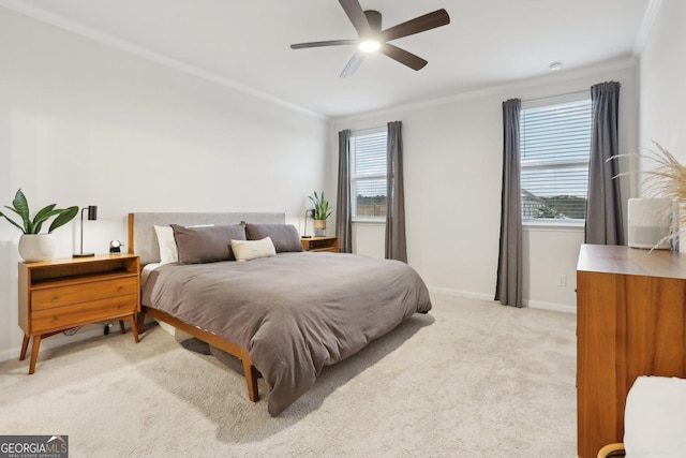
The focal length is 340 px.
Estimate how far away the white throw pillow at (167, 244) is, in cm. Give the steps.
Edge pixels: (163, 225), (169, 263)
True size ≈ 35.9 cm
Apparent size = √((169 - 163)² + (263 - 225)²) = 38 px
Depth = focal length × true size / apparent size = 340 × 35.9 / 38 = 321.2 cm
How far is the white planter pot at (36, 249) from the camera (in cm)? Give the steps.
Edge pixels: (18, 247), (54, 247)
True size ≈ 25.7 cm
Apparent size = 54 - 18 = 36 px
Depth = focal length × true size / apparent size = 340 × 25.7 / 36 = 242.7 cm
